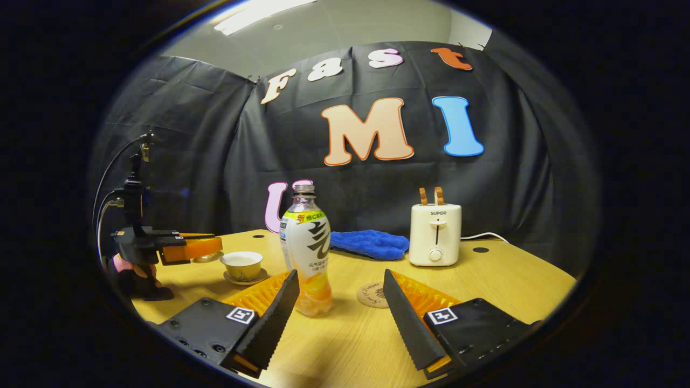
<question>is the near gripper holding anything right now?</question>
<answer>No, its jaws are open with nothing clamped between them.</answer>
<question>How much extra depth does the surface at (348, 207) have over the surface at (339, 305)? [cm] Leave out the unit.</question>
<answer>47.5</answer>
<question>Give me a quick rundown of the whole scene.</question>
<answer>A two-jaw gripper reaches over a light wooden table holding a drink bottle, a small cup on a saucer, a blue cloth, a round coaster and a white toaster. Another robot arm with an orange-tipped gripper is on the left. Black fabric hangs behind the table with big colourful letters stuck on it.</answer>
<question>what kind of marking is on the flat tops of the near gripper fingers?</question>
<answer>Each has a black-and-white square fiducial-style tag.</answer>
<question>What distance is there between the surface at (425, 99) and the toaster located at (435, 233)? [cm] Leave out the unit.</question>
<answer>58.5</answer>
